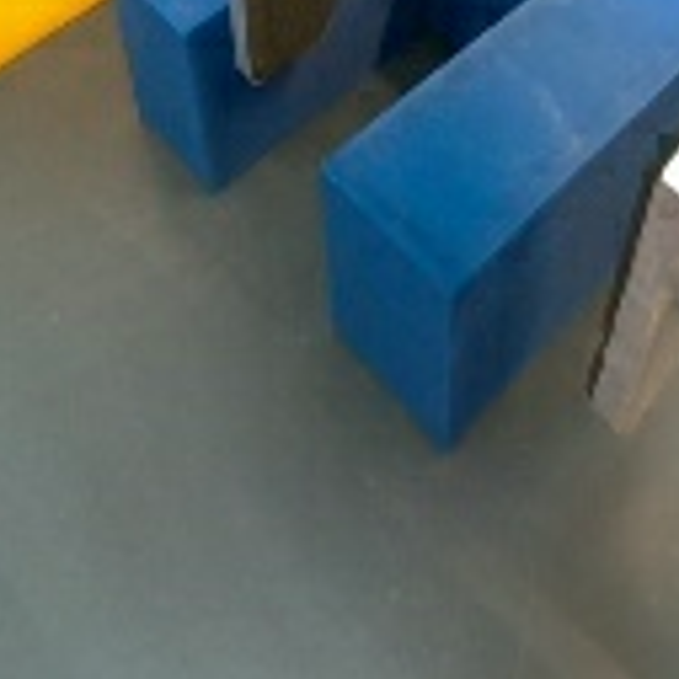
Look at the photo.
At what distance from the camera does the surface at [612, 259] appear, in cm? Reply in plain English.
Somewhere near 15.8 centimeters.
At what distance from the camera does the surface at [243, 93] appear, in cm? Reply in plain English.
Somewhere near 17.4 centimeters.
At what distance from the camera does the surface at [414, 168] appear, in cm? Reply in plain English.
Somewhere near 13.5 centimeters.
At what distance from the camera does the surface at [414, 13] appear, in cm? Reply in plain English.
Somewhere near 19.9 centimeters.
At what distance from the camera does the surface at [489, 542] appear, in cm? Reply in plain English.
Somewhere near 13.4 centimeters.
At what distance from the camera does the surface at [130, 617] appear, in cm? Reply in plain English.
Somewhere near 13.3 centimeters.
